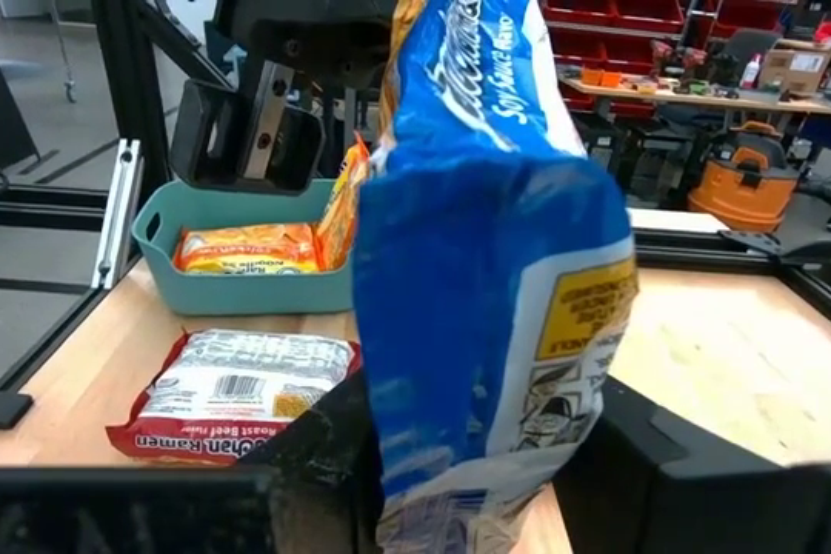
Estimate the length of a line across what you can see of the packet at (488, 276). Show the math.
Real size ≈ 3.2 cm
Opposite edges: (354, 276), (636, 276)
Apparent size = 636 − 354 = 282 px
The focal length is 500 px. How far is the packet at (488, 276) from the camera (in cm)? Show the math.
Depth = focal length × real size ÷ apparent size = 500 × 3.2 ÷ 282 = 5.7 cm
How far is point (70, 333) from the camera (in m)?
0.402
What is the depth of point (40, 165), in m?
2.959
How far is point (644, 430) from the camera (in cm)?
6.7
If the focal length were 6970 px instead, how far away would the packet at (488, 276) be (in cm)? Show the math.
Depth = focal length × real size ÷ apparent size = 6970 × 3.2 ÷ 282 = 79.1 cm
